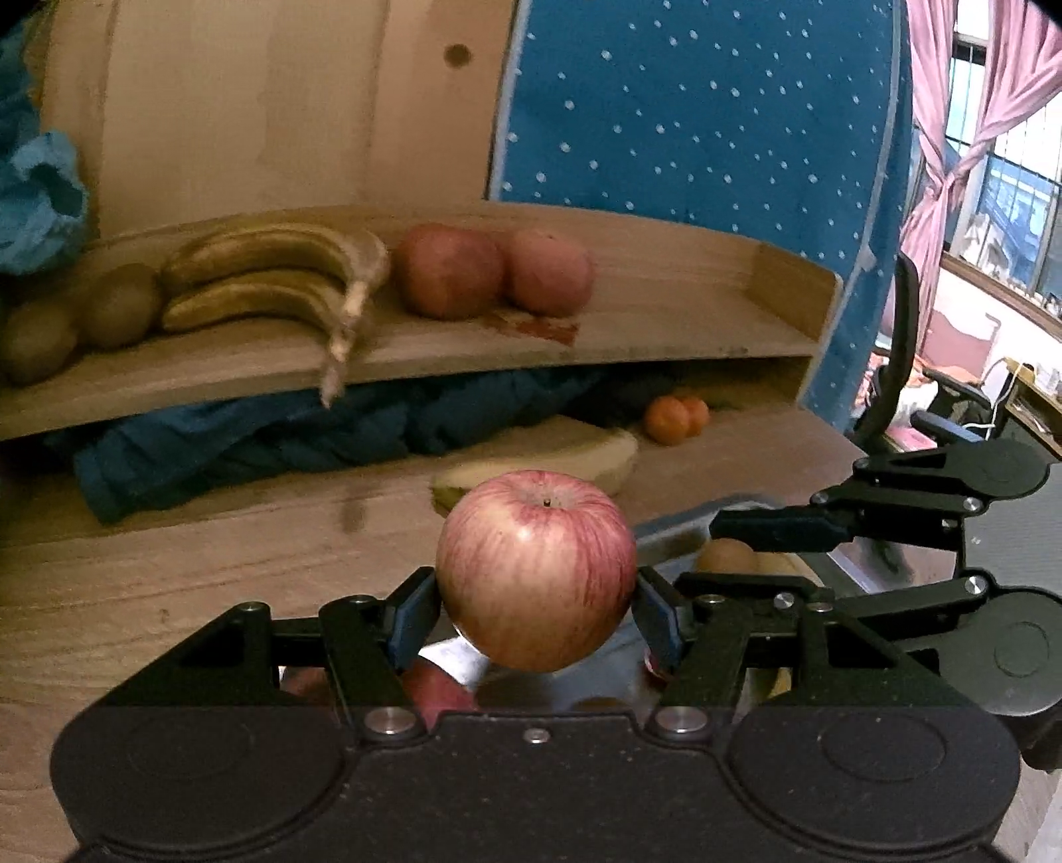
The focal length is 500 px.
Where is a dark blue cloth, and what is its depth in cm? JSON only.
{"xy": [156, 459], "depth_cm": 20.3}
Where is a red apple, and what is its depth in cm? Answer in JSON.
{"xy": [536, 555], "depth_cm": 12.2}
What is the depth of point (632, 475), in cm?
30.9
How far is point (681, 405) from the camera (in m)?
0.335
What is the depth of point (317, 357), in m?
0.241
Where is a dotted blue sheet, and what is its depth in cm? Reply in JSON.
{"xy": [754, 118], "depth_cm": 35.0}
